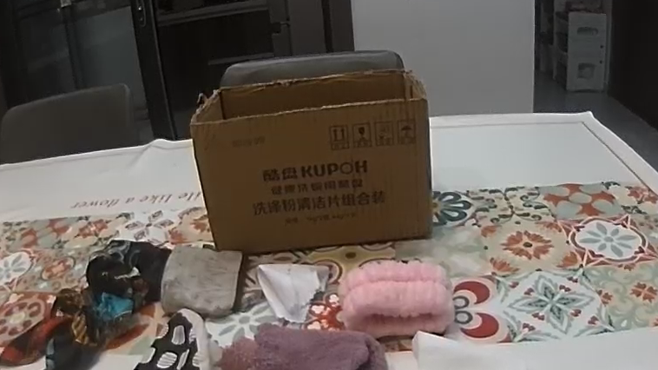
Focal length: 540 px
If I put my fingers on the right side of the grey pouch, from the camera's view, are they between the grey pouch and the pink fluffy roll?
yes
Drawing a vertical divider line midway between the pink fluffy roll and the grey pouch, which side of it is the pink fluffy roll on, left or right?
right
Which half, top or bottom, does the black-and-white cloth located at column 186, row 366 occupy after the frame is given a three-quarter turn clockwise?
bottom
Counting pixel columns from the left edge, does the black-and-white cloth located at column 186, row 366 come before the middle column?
yes
